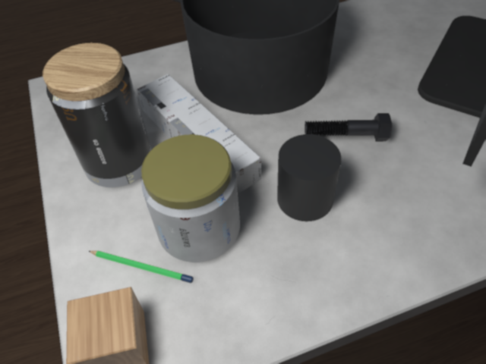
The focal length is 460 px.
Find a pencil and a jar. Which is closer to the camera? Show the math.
Pencil: pixel (143, 266), depth ≈ 46.2 cm
Jar: pixel (192, 196), depth ≈ 39.1 cm
Depths: 39.1 < 46.2
Answer: jar
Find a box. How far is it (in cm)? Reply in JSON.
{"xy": [197, 120], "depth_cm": 54.7}
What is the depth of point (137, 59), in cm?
69.3
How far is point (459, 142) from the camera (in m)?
0.560
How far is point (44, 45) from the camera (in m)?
2.018
